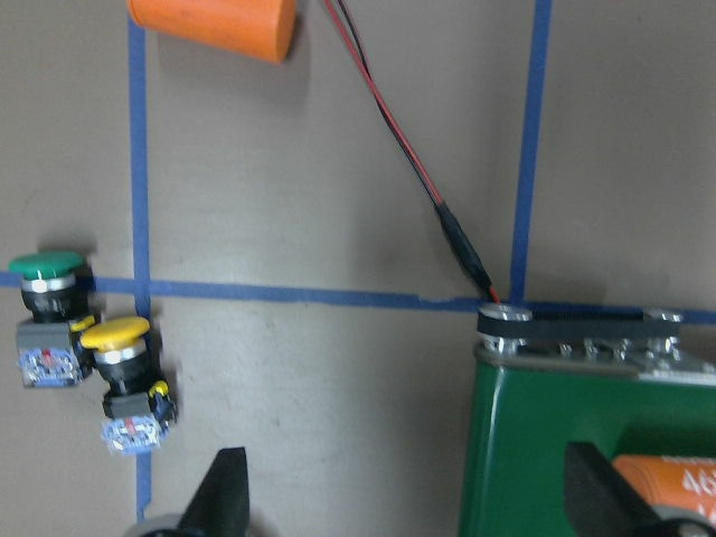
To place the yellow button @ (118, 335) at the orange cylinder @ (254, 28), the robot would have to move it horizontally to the right in the image.
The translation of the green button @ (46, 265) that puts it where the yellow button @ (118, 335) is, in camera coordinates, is 4 centimetres right, 4 centimetres down and 1 centimetre forward.
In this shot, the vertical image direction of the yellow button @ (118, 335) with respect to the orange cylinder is down.
